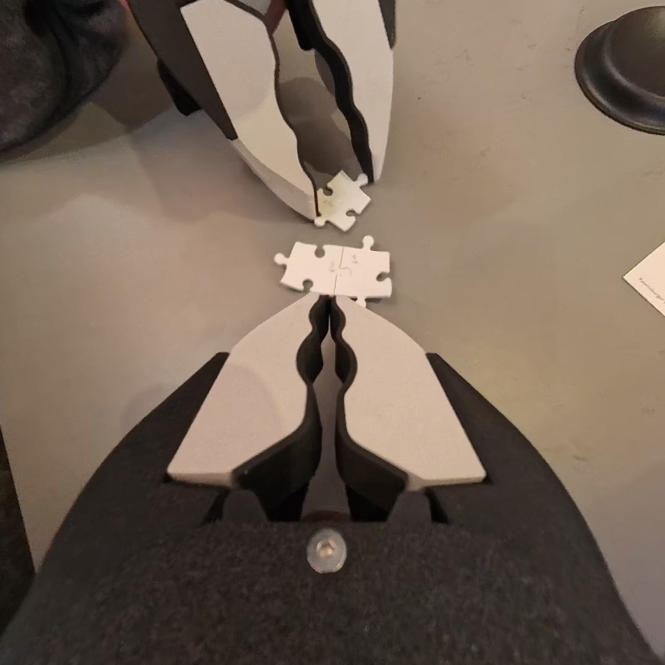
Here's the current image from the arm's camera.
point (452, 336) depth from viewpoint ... 16.1cm
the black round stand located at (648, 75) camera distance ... 18.0cm
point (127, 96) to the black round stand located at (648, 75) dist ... 30.9cm
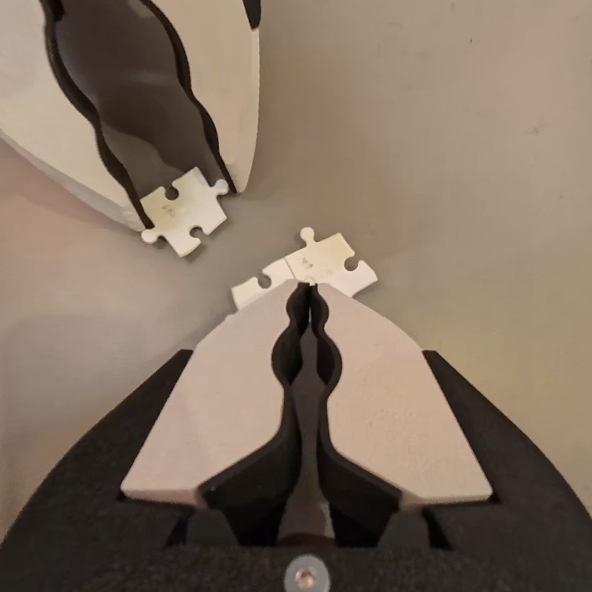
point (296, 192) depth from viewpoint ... 16.6cm
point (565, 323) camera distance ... 15.8cm
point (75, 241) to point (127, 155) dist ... 4.1cm
